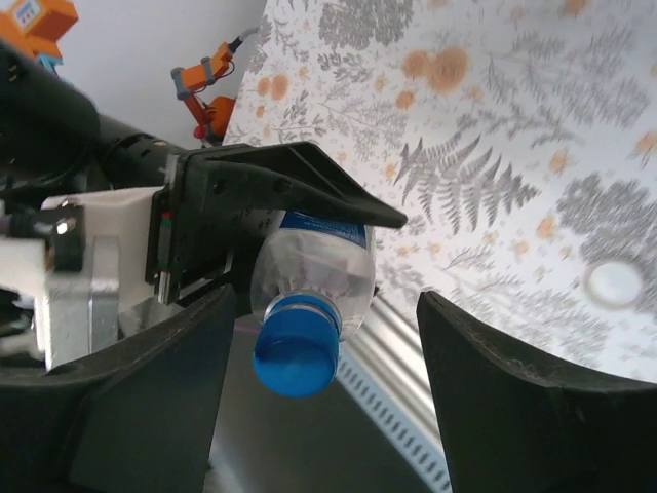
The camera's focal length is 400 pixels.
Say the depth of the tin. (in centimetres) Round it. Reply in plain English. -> I can't answer that: there isn't a tin in the photo.
